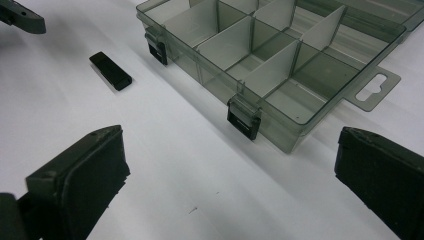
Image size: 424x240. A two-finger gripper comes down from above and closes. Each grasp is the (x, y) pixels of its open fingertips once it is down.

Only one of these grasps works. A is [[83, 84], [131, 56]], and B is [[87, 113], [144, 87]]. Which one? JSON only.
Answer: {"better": "A", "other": "misses"}

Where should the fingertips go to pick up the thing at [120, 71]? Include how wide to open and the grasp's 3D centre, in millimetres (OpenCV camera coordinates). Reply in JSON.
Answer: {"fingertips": [[92, 82], [126, 61]], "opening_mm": 40, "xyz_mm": [-103, -49, 220]}

